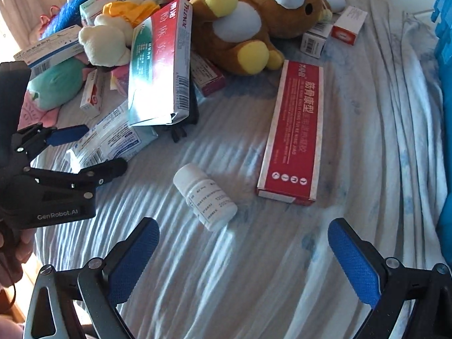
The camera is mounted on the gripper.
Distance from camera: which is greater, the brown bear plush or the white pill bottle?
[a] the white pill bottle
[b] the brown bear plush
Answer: b
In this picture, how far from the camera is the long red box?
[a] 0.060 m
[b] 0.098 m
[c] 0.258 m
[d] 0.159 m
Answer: d
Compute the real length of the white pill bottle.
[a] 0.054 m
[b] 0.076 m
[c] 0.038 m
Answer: a
